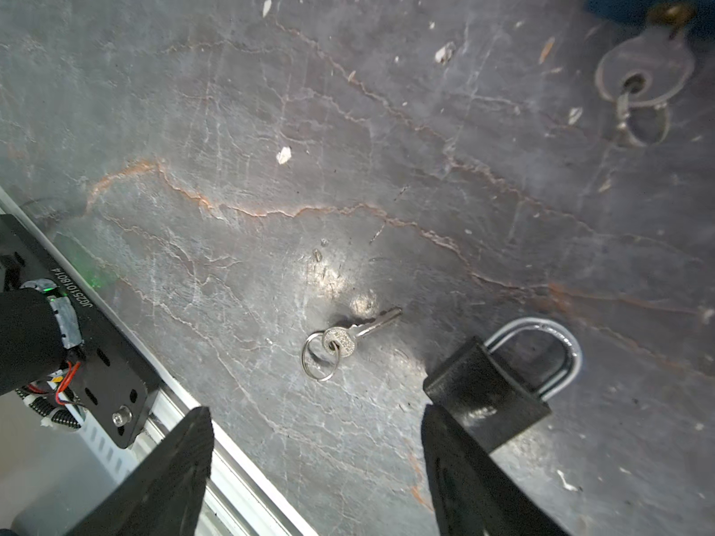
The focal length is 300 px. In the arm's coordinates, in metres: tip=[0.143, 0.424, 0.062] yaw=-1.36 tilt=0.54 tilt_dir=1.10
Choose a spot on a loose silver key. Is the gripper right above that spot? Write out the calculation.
Loose silver key: at (354, 334)
Where the gripper would land: (361, 358)
Offset right in the picture ≈ -0.003 m
Offset up in the picture ≈ 0.011 m
Picture right, in the arm's axes = (cos(yaw), sin(yaw)) = (cos(-1.36), sin(-1.36)) = (0.209, -0.978)
Picture up, in the arm's axes = (-sin(yaw), cos(yaw)) = (0.978, 0.209)
Move = offset right × picture right + offset up × picture up = -0.003 × (0.209, -0.978) + 0.011 × (0.978, 0.209) = (0.010, 0.005) m
New position = tip + move = (0.143, 0.424) + (0.010, 0.005) = (0.153, 0.429) m
Distance to move = √(0.010² + 0.005²) = 0.011 m
Lined up (within 0.02 m)? 0.011 < 0.02, so yes
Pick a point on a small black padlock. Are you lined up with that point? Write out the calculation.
Small black padlock: at (496, 385)
Where the gripper would land: (361, 358)
Offset right in the picture ≈ 0.053 m
Offset up in the picture ≈ 0.006 m (measured parallel to the ground, though from here the point appears below the landing spot)
Picture right, in the arm's axes = (cos(yaw), sin(yaw)) = (cos(-1.36), sin(-1.36)) = (0.209, -0.978)
Picture up, in the arm's axes = (-sin(yaw), cos(yaw)) = (0.978, 0.209)
Move = offset right × picture right + offset up × picture up = 0.053 × (0.209, -0.978) + 0.006 × (0.978, 0.209) = (0.017, -0.051) m
New position = tip + move = (0.143, 0.424) + (0.017, -0.051) = (0.160, 0.373) m
Distance to move = √(0.017² + (-0.051)²) = 0.054 m
Lined up (within 0.02 m)? 0.054 ≥ 0.02, so no
